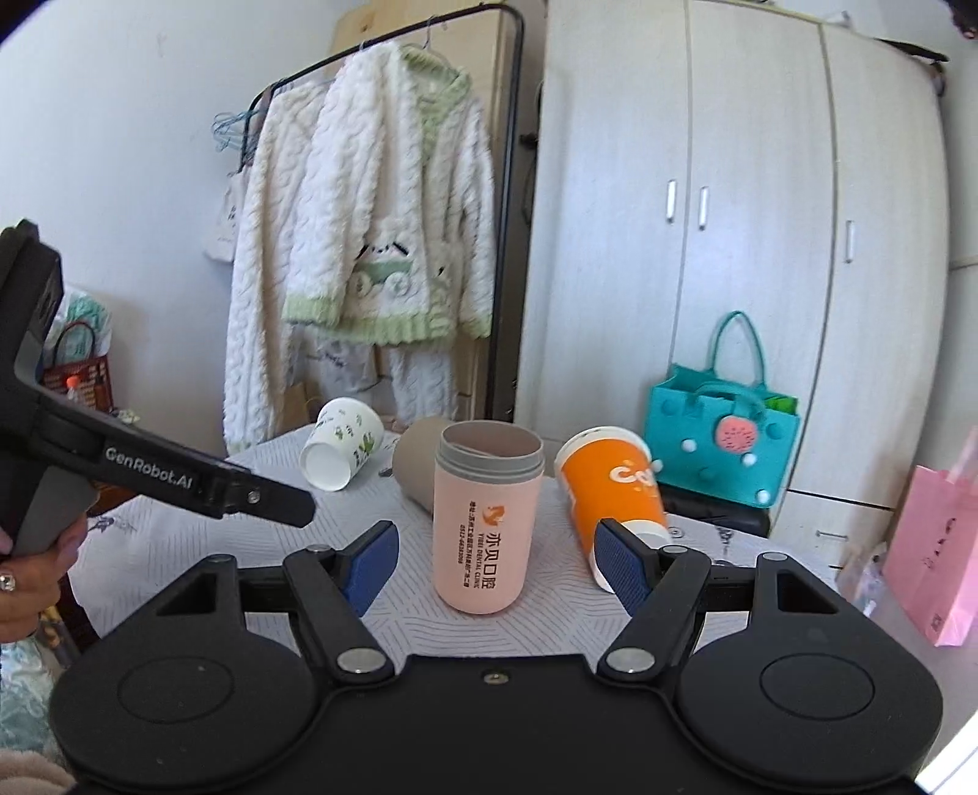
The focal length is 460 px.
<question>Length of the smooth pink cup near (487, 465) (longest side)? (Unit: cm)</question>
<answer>12</answer>
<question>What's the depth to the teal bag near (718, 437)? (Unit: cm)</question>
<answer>77</answer>
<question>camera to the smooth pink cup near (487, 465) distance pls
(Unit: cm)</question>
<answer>24</answer>
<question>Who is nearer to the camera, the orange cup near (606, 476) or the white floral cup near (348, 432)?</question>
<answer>orange cup</answer>
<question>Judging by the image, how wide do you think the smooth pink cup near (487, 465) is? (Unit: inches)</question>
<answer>2</answer>
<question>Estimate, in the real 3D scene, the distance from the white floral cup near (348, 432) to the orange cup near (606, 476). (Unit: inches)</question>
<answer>9</answer>
